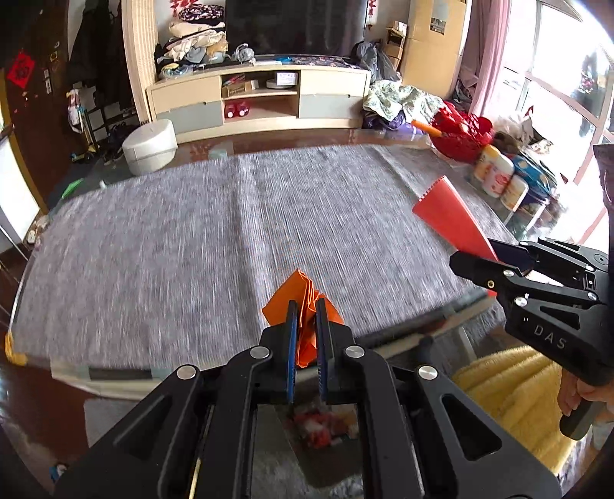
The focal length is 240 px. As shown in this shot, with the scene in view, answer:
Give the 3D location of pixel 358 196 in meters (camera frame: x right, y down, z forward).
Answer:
(0.085, -0.086, 0.387)

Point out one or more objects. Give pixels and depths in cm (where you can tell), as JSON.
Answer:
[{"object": "TV cabinet", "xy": [261, 100], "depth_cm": 149.5}, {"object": "yellow cushion", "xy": [510, 395]}, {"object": "grey-clothed table", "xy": [192, 238], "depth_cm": 30.5}, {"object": "trash bin", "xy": [326, 426], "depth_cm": 43.2}, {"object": "crumpled orange paper", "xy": [305, 296], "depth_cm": 12.1}]

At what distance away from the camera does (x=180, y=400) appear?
4.9cm

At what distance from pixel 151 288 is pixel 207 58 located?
5.507ft

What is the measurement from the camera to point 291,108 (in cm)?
149.8

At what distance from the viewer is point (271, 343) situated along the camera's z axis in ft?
0.27

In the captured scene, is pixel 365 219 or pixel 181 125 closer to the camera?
pixel 365 219

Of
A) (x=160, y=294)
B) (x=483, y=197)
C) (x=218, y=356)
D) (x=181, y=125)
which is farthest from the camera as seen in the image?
(x=181, y=125)

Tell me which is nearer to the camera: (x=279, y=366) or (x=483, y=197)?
(x=279, y=366)

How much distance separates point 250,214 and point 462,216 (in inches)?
11.06

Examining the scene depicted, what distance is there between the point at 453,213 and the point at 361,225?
0.683ft

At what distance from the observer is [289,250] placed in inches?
11.92

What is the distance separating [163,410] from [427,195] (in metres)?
0.17

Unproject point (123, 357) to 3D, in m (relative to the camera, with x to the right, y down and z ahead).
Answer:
(-0.209, 0.125, 0.185)

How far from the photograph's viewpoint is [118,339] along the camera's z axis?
0.20m

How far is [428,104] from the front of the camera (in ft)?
4.39

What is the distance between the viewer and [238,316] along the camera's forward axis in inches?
9.38

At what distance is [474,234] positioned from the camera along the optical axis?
0.13 metres
